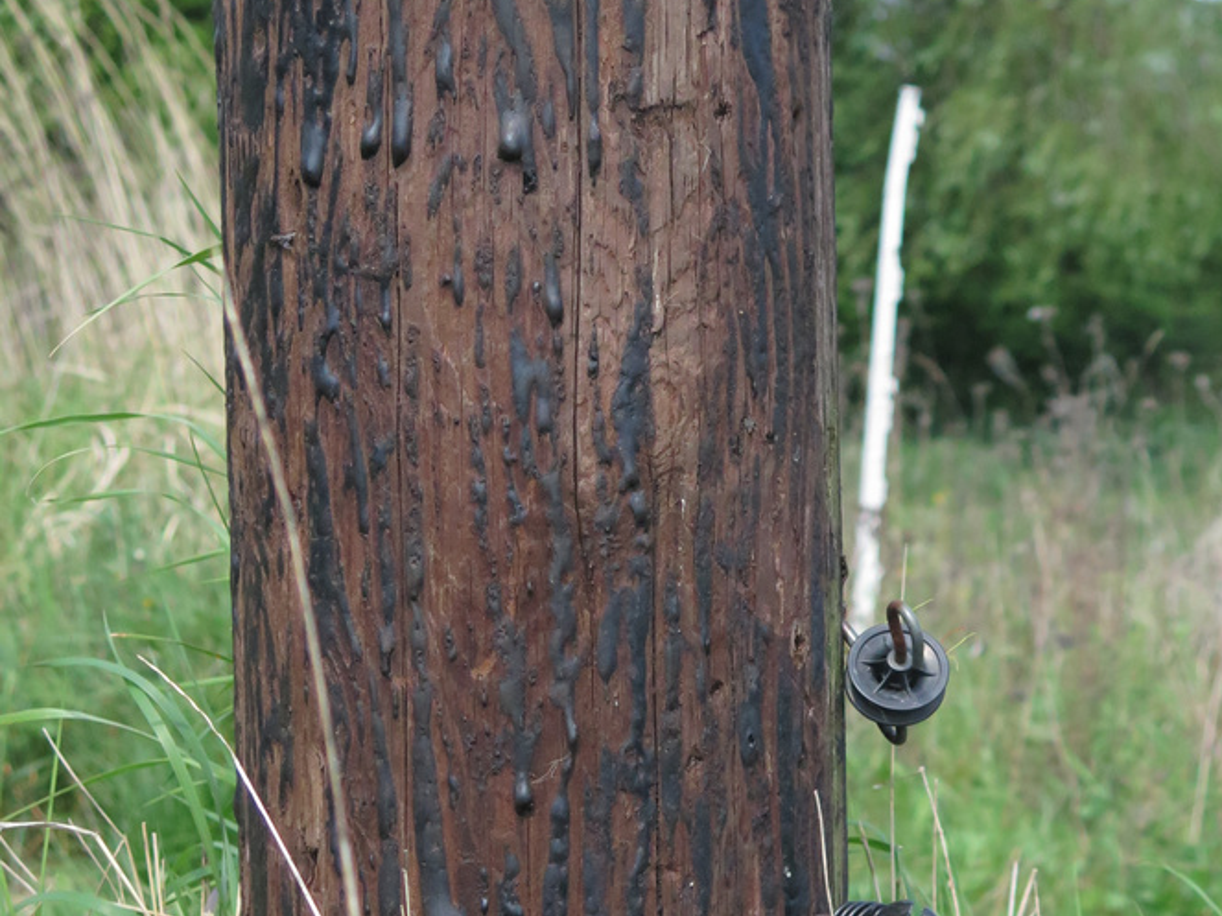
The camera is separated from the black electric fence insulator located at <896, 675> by 1.126 m.
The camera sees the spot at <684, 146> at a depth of 1.055 m.
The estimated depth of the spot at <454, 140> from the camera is 1.041 m.
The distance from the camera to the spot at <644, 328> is 1.052 m.
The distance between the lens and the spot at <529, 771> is 1.048 m.
